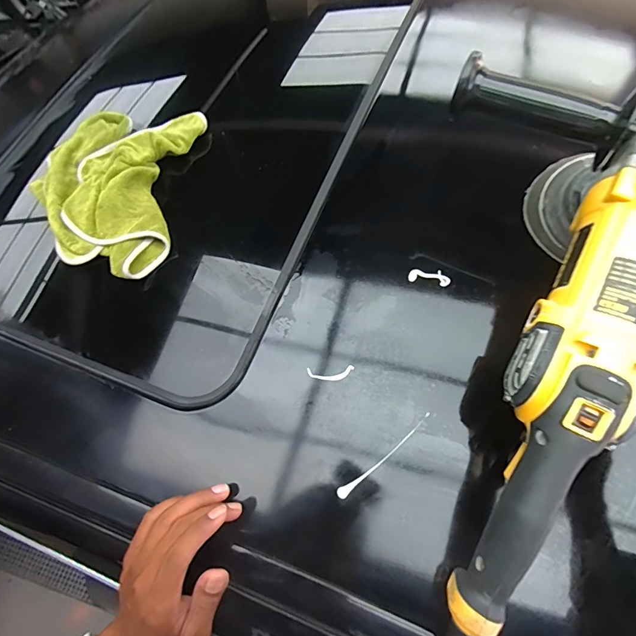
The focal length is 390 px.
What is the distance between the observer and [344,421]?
14.45 inches

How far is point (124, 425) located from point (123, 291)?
15.5cm

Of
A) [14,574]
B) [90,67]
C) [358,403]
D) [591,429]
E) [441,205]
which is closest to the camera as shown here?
[591,429]

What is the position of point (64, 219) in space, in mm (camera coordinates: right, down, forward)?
(-304, -117, 470)

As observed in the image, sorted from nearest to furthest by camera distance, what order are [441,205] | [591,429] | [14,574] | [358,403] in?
[591,429] < [358,403] < [441,205] < [14,574]

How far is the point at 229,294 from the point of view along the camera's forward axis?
1.411 ft

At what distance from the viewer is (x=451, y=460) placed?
35.0 cm

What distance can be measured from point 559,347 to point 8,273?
4.000 feet

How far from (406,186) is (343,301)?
0.165 m

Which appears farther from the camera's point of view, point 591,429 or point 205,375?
point 205,375

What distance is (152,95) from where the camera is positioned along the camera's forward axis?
1371 mm

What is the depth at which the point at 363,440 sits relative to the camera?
0.360m

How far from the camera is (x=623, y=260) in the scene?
0.909 ft

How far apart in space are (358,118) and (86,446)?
1.667ft

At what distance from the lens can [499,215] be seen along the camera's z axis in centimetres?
44.9

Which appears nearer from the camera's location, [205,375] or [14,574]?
[205,375]

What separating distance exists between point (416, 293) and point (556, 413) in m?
0.183

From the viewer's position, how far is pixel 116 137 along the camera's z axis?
54.5 cm

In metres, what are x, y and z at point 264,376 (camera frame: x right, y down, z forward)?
(-0.054, 0.059, 0.393)

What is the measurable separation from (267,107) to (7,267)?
135.5 centimetres

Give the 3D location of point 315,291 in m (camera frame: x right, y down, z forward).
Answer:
(-0.003, -0.028, 0.423)

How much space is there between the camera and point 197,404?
38.8 centimetres

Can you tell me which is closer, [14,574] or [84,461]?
[84,461]
